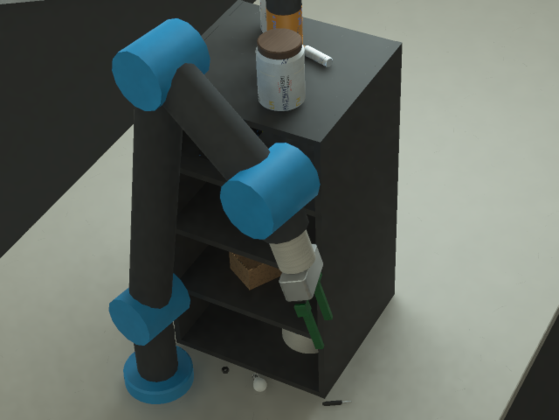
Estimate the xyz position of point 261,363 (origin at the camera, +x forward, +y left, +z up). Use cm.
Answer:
(259.0, 3.5, -29.6)

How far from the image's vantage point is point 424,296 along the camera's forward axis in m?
2.73

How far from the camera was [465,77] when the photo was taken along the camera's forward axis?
330.8 cm

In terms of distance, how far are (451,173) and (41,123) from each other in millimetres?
1940

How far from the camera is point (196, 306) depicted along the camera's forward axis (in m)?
2.66

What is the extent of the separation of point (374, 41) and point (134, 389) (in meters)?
0.79

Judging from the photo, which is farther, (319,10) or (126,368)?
(319,10)

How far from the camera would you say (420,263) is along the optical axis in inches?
110.44

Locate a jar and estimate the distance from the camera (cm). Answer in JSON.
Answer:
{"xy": [280, 70], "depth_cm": 214.0}

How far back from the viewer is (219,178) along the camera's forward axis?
2.31 meters

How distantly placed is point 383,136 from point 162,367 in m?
0.59

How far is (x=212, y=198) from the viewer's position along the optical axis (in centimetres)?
250.5

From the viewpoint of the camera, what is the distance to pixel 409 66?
335.3 centimetres

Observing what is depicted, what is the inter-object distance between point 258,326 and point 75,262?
0.45 metres

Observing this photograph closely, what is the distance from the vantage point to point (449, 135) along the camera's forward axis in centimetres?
313.4

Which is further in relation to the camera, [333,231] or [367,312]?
[367,312]

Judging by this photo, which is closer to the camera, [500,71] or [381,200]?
[381,200]

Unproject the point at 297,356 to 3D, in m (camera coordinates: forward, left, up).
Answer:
(2.601, -0.035, -0.283)
